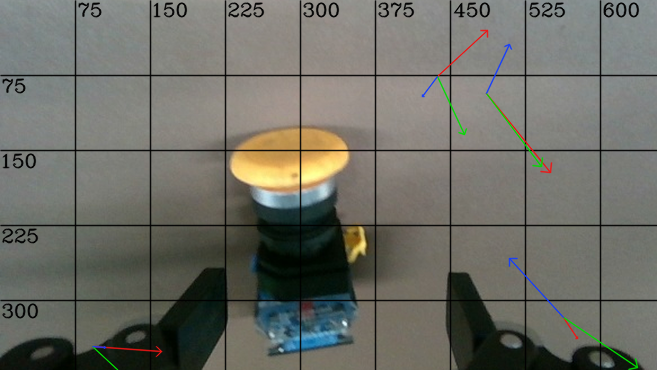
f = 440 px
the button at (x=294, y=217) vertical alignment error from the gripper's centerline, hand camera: Up: 0.038 meters.
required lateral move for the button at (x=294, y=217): Left.
